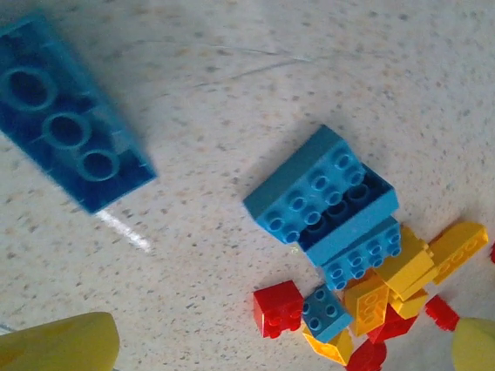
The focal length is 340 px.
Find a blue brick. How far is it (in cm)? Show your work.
Position in the image: (74, 113)
Endpoints: (18, 146), (99, 87)
Size in the image = √((99 - 18)² + (146 - 87)²) = 100 px
Actual size ≈ 3.3 cm
Depth = focal length · actual size / size in the image = 340 · 3.3 / 100 = 11.2 cm
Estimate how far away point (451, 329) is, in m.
0.382
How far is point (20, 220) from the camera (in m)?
0.147
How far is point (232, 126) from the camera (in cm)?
16.3
